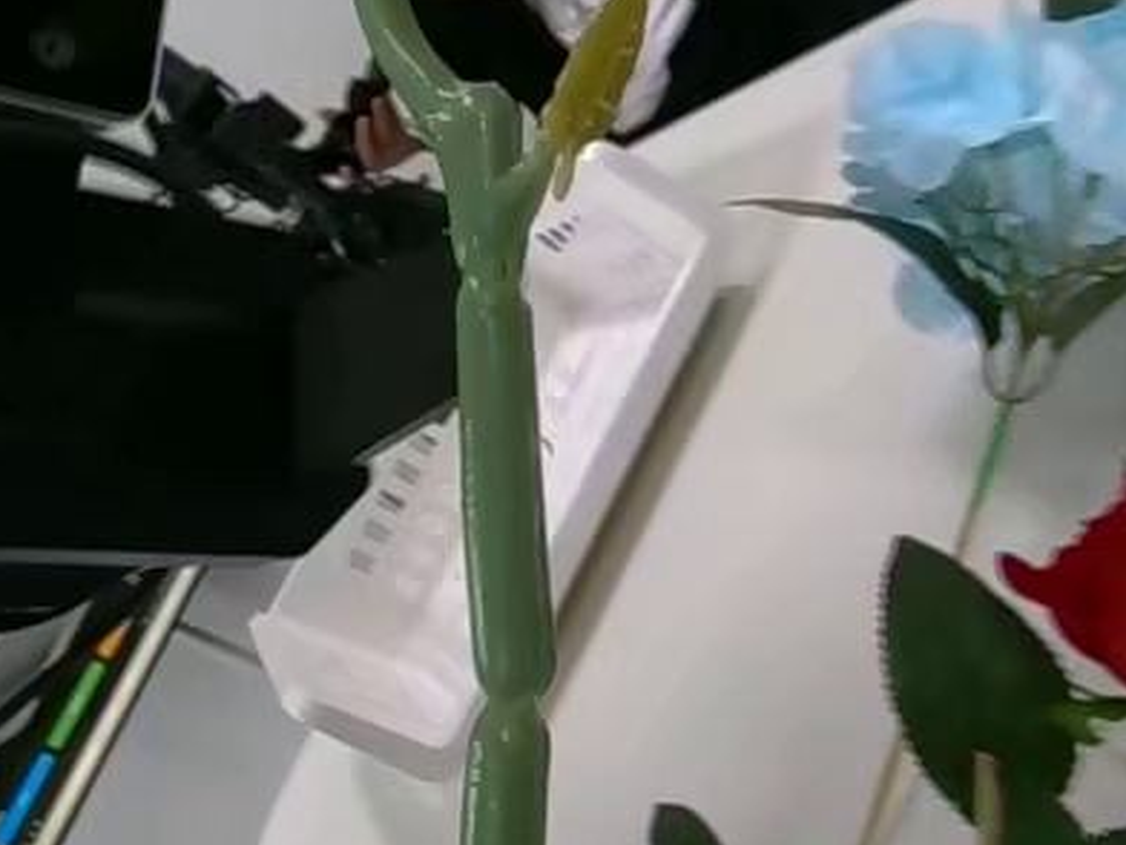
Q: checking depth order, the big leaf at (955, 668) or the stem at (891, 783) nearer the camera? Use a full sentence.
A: Looking at the big leaf at (955, 668) and the stem at (891, 783), the camera sits closer to the big leaf.
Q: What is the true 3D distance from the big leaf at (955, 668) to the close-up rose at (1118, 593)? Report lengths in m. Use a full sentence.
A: Measured point to point, the big leaf at (955, 668) and the close-up rose at (1118, 593) are 0.039 metres apart.
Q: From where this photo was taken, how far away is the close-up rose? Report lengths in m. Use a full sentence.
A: The close-up rose lies at roughly 0.250 metres from the camera.
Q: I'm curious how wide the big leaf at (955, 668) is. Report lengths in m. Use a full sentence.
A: A grasp on the big leaf at (955, 668) requires a jaw opening of about 0.039 metres.
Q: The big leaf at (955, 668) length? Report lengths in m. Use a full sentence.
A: The object referred to as the big leaf at (955, 668) is roughly 0.057 metres long.
